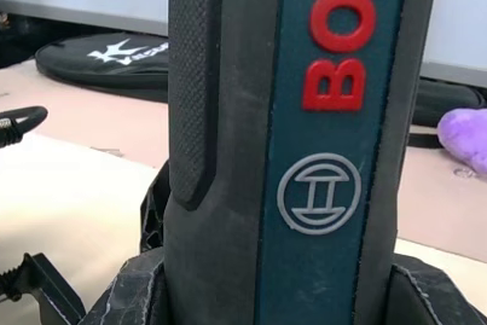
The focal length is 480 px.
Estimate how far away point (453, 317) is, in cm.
6.7
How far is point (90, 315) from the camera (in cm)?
6.9
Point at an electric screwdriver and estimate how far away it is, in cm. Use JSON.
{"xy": [299, 17], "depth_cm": 5.9}
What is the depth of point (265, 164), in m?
0.06
